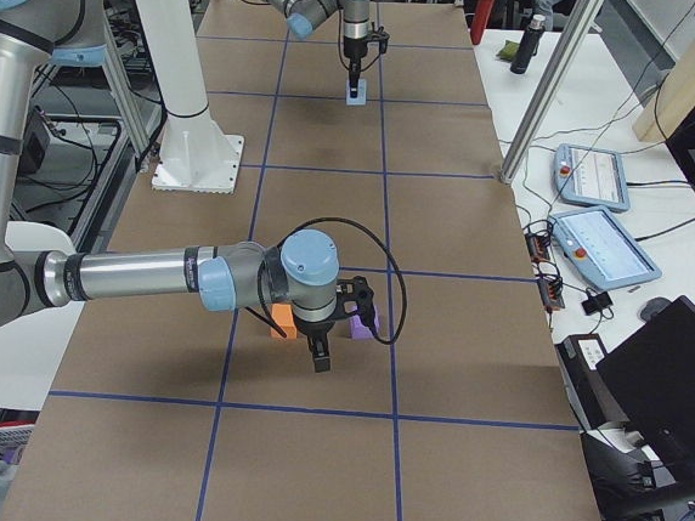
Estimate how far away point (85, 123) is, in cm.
275.9
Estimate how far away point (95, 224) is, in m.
2.386
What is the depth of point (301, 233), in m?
0.609
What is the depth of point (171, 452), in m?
0.959
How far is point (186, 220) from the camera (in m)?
1.339
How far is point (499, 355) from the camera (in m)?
1.088
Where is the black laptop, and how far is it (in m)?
(651, 377), 0.867 m
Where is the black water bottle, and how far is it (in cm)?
(525, 51), 192.8 cm
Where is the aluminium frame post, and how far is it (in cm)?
(583, 16), 102.0 cm
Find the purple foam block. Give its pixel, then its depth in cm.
(361, 333), 110.0 cm
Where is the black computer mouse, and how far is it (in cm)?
(651, 306), 126.8 cm
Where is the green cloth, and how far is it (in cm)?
(510, 47), 203.2 cm
